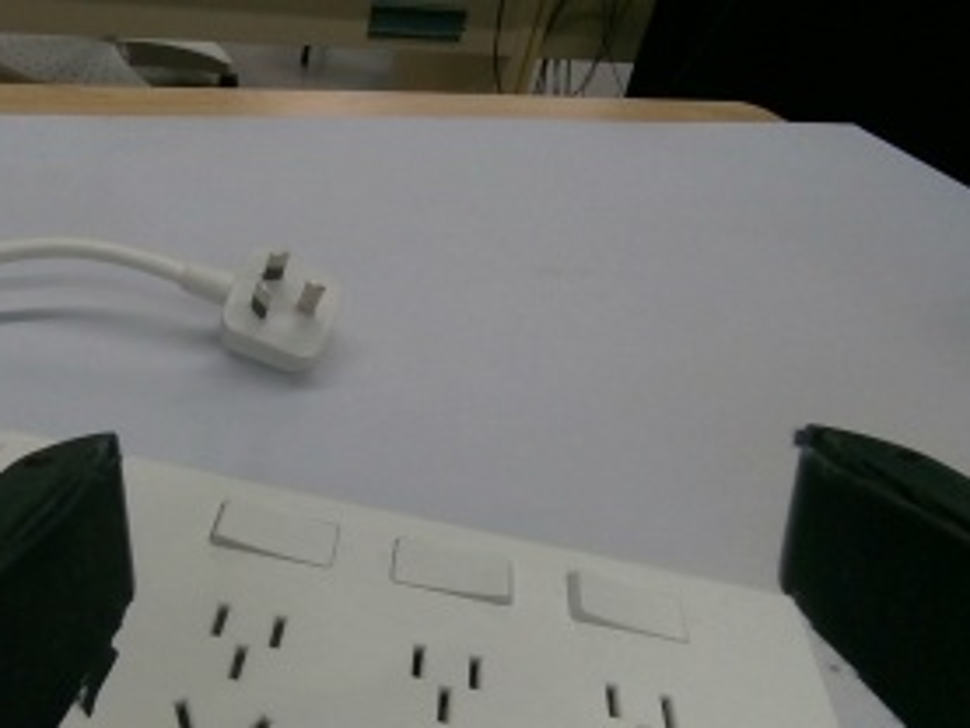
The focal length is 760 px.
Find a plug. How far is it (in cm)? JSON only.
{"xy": [285, 295], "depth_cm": 26.1}
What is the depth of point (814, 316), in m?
0.371
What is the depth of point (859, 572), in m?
0.081
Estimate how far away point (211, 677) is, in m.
0.155
